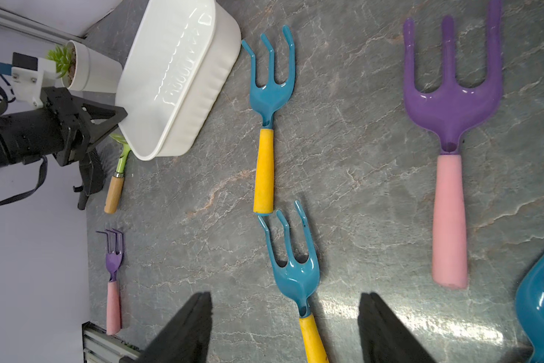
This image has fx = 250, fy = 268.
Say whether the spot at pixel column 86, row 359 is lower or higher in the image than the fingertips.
lower
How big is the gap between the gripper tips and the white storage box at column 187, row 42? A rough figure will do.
44cm
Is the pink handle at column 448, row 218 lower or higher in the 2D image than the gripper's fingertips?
higher
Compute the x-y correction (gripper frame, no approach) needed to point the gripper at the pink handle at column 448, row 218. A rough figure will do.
right by 14cm, then down by 4cm
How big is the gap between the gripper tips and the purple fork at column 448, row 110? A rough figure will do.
21cm
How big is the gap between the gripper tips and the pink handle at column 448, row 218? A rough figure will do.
18cm
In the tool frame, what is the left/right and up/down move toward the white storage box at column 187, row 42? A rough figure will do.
left by 16cm, then up by 7cm
